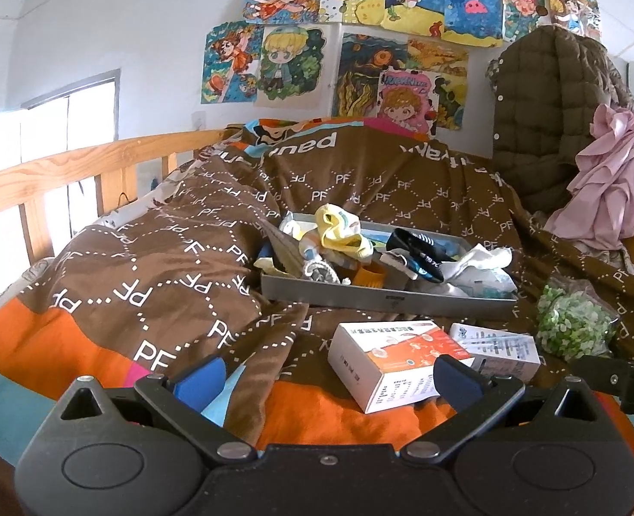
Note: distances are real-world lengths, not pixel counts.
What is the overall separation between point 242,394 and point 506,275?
15.01 inches

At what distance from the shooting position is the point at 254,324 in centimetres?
34.4

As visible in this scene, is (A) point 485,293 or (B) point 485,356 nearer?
(B) point 485,356

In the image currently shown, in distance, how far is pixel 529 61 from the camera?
70.5 cm

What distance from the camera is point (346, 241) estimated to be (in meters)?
0.400

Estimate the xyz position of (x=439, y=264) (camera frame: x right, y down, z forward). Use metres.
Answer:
(0.156, 0.007, 0.392)

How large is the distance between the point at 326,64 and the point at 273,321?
44.52 inches

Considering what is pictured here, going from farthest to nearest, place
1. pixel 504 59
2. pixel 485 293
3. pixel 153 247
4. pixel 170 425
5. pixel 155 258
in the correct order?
pixel 504 59 → pixel 485 293 → pixel 153 247 → pixel 155 258 → pixel 170 425

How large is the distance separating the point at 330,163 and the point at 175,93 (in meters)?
0.941

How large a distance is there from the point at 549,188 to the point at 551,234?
0.254 metres

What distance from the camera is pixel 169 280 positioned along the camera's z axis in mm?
301

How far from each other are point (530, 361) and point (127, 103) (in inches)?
67.16

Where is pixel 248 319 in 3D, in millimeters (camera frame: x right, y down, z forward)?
(-76, 68, 347)

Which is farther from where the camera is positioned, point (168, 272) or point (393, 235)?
point (393, 235)

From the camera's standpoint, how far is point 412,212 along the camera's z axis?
685 millimetres

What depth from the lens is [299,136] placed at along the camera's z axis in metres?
0.884

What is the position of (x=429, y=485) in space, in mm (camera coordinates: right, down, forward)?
(20, 41, 45)

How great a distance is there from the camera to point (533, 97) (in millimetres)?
730

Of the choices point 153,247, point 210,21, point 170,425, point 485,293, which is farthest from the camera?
point 210,21

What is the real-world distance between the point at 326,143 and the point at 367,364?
0.679 m

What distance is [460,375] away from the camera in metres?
0.109

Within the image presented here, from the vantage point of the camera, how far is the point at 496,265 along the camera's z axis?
0.393 m
